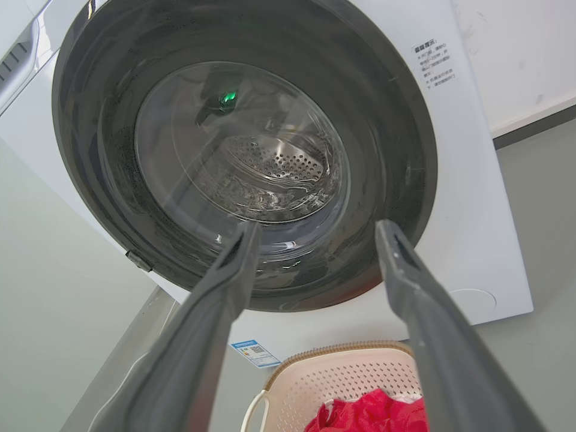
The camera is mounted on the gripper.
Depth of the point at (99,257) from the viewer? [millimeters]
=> roughly 1308mm
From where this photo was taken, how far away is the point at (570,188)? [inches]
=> roughly 25.4in
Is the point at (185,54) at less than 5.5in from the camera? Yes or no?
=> no
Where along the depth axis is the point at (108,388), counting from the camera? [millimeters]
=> roughly 1158mm
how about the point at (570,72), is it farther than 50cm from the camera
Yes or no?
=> yes
